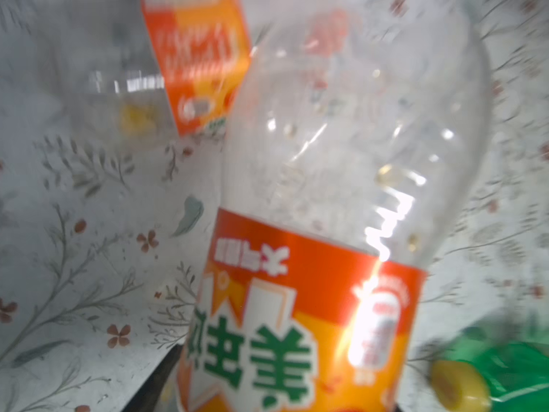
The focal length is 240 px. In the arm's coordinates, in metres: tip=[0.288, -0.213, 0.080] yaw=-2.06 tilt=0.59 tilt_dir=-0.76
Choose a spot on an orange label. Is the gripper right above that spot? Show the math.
Orange label: at (198, 38)
Spot straight below the gripper: (238, 312)
Offset right in the image: about -0.024 m
Offset up in the image: about 0.123 m
Image right, in the arm's axes = (cos(yaw), sin(yaw)) = (cos(-2.06), sin(-2.06)) = (-0.470, -0.883)
Image up, in the arm's axes = (-sin(yaw), cos(yaw)) = (0.883, -0.470)
Move = offset right * image right + offset up * image up = -0.024 * (-0.470, -0.883) + 0.123 * (0.883, -0.470) = (0.120, -0.037) m
Target = tip + move = (0.288, -0.213) + (0.120, -0.037) = (0.408, -0.250) m
Length of the move = sqrt(0.120^2 + (-0.037)^2) = 0.126 m
Lined up (within 0.02 m)? 0.126 >= 0.02, so no
